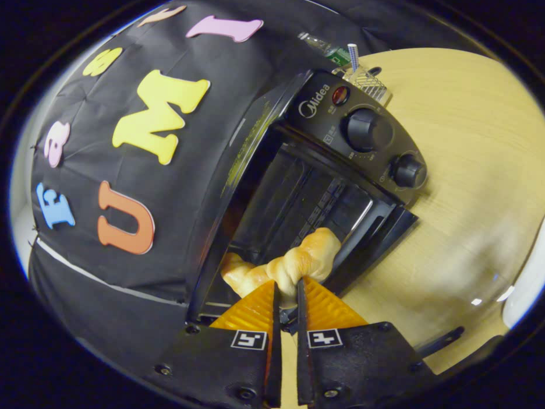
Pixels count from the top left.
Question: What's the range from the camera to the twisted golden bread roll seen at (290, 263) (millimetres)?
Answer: 131

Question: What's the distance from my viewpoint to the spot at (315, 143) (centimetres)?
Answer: 11.7

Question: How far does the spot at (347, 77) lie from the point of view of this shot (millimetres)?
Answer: 274

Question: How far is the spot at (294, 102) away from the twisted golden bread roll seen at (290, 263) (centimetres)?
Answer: 12.4

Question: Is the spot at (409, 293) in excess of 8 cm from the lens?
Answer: Yes.

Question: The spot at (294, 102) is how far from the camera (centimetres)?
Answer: 10.0

